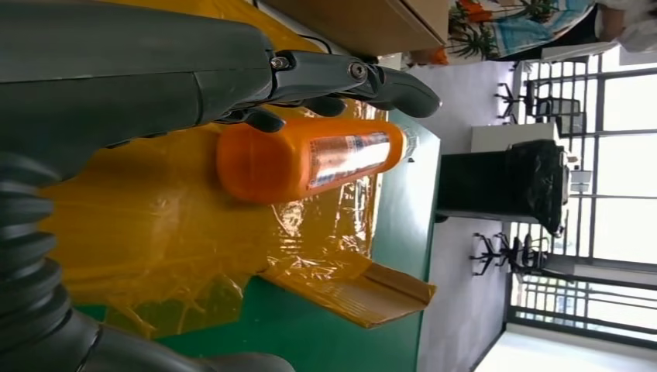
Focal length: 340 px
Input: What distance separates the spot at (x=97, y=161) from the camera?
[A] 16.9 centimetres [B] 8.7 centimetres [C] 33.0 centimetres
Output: [A]
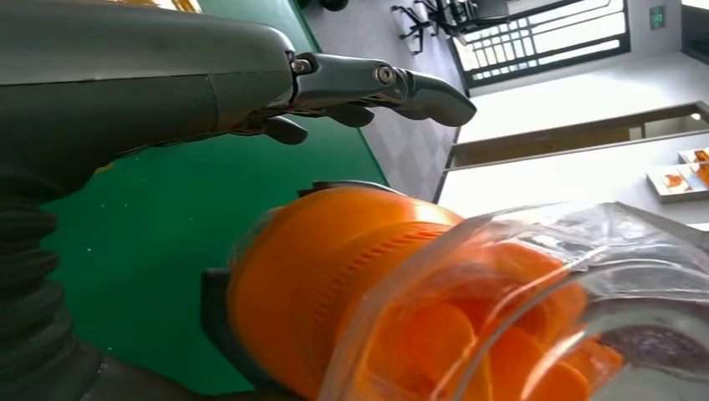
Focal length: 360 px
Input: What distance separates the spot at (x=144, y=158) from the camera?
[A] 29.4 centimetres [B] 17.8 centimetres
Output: [A]
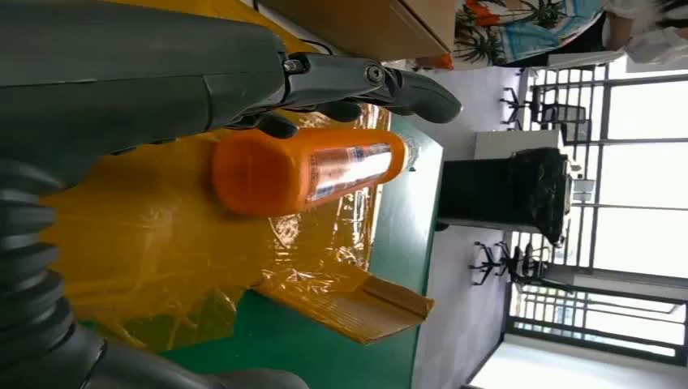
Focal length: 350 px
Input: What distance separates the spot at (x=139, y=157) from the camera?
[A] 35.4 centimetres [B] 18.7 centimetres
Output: [B]
